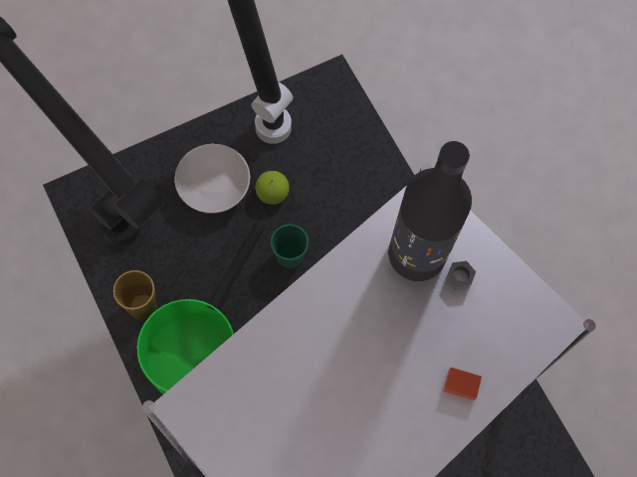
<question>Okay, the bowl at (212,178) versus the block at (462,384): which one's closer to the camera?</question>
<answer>the block</answer>
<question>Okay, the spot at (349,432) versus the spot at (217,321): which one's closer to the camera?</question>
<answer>the spot at (349,432)</answer>
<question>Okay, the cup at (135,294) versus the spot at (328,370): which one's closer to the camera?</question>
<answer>the spot at (328,370)</answer>
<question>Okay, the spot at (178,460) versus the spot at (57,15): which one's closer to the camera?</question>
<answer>the spot at (178,460)</answer>
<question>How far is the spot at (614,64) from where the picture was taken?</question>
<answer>2.84 m</answer>
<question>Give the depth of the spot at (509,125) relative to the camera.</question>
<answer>2.75 m</answer>
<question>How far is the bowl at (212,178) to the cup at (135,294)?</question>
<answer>0.28 m</answer>
